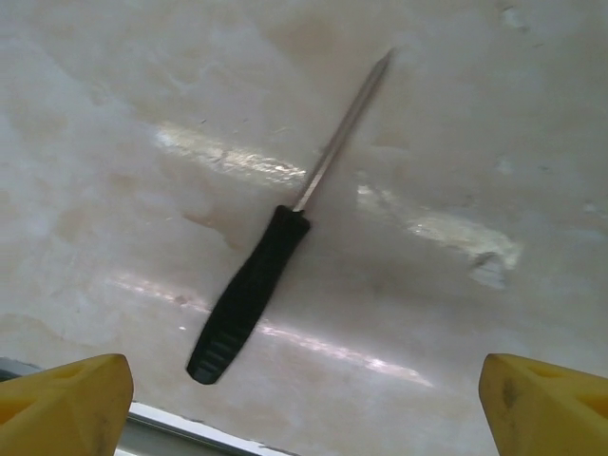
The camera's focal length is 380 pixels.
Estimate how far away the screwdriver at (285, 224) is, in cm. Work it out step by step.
Actual size ~ 14.5 cm
Endpoints: (198, 381), (379, 59)
Size in pixels = sqrt((379 - 198)**2 + (381 - 59)**2) = 369 px
Depth = focal length * actual size / size in pixels = 380 * 14.5 / 369 = 14.9 cm
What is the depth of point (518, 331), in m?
0.151
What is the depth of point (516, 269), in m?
0.149
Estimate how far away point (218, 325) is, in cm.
14.8
